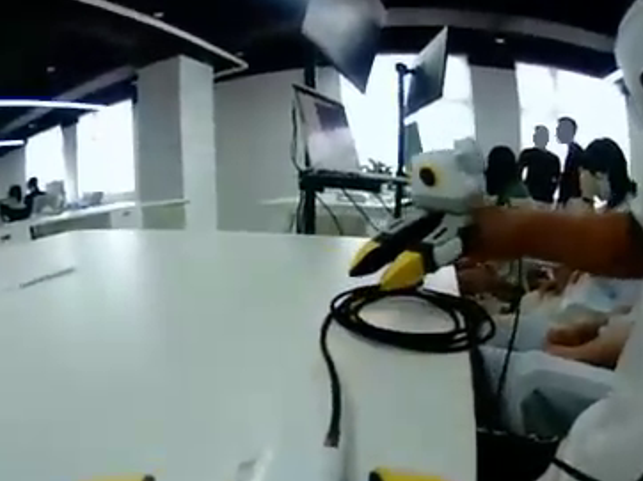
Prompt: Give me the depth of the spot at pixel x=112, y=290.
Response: 0.41 meters

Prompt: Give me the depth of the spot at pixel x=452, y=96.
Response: 4.36 meters

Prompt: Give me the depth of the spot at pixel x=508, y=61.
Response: 4.04 meters

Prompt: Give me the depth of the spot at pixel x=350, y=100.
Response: 4.74 meters

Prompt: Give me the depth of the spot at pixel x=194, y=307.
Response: 0.36 meters

